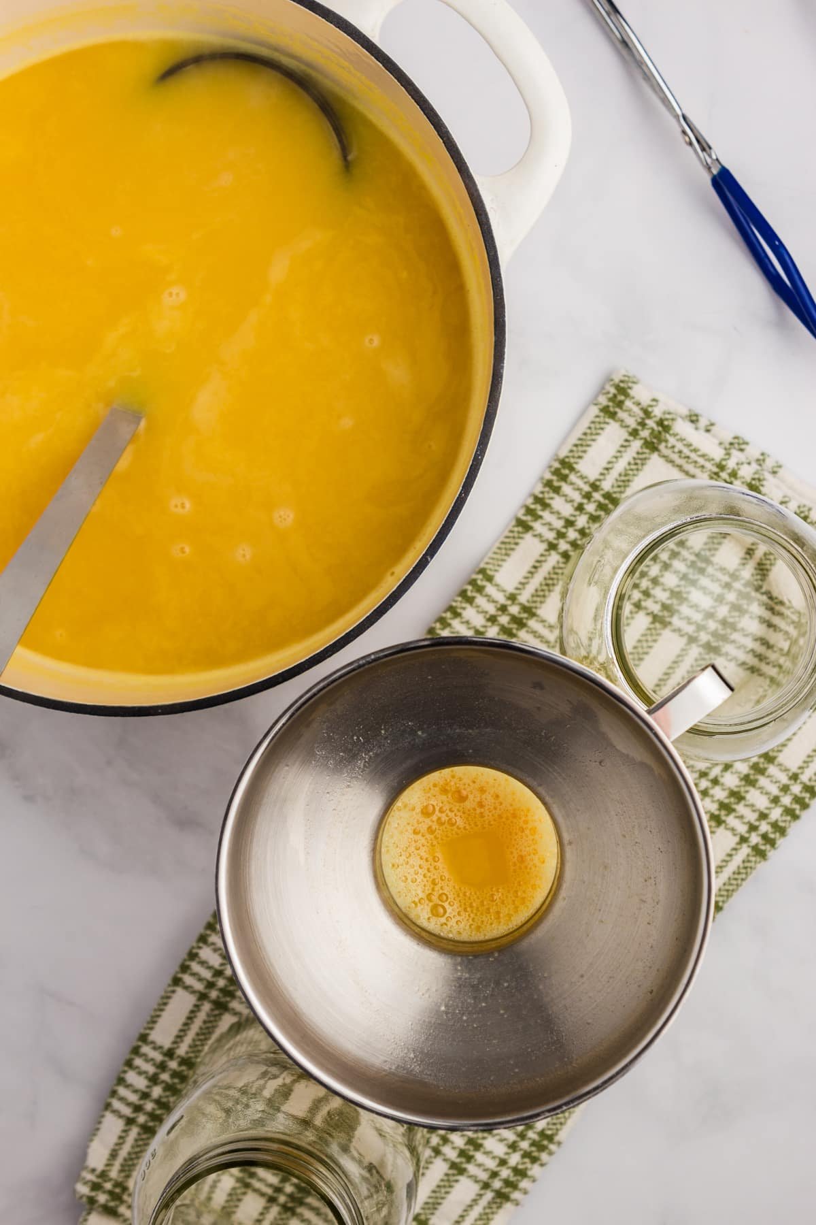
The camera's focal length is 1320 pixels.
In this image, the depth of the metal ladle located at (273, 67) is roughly 44.4 centimeters.
